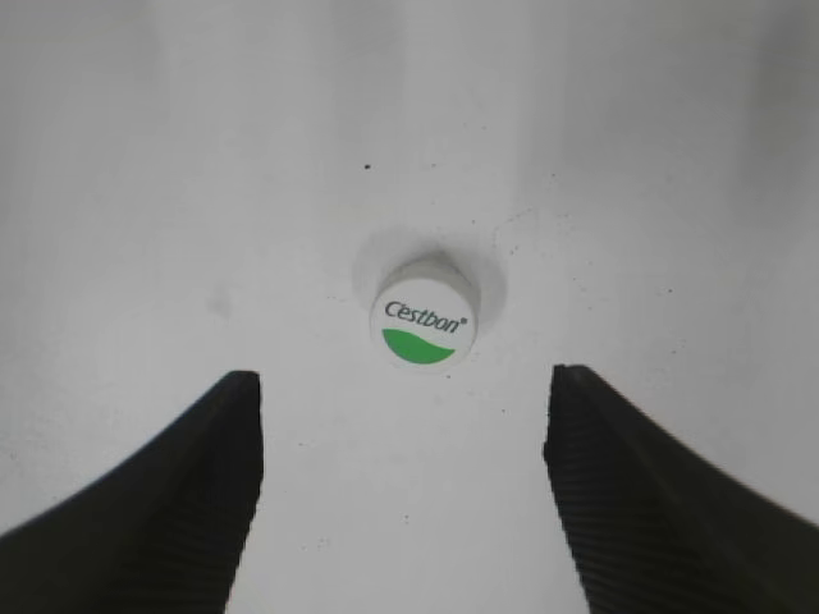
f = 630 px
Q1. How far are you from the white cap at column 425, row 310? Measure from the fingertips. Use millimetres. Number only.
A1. 64

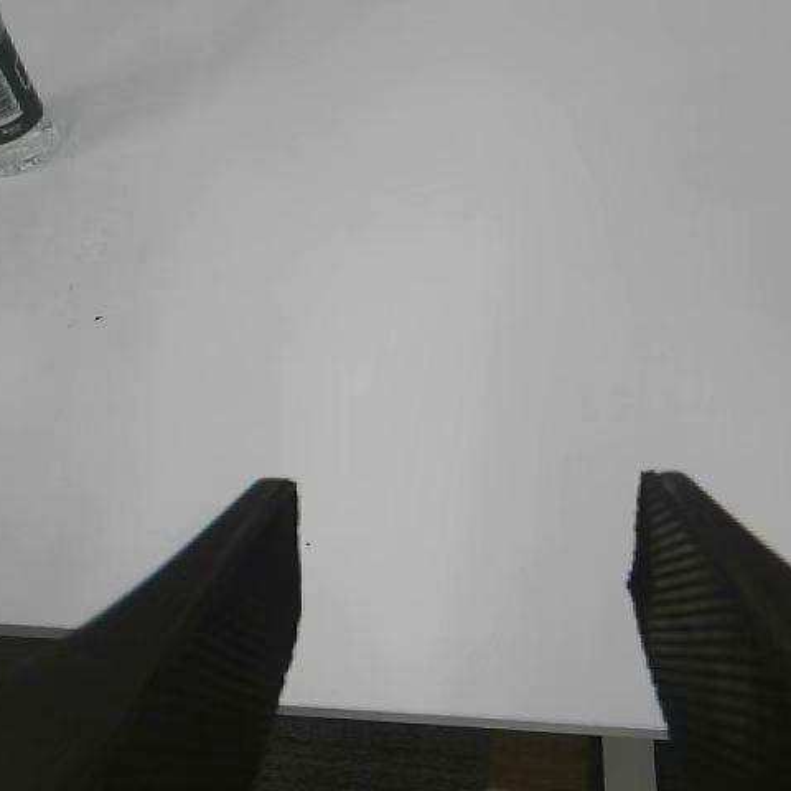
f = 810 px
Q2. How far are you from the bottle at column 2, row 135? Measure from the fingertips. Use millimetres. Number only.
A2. 414

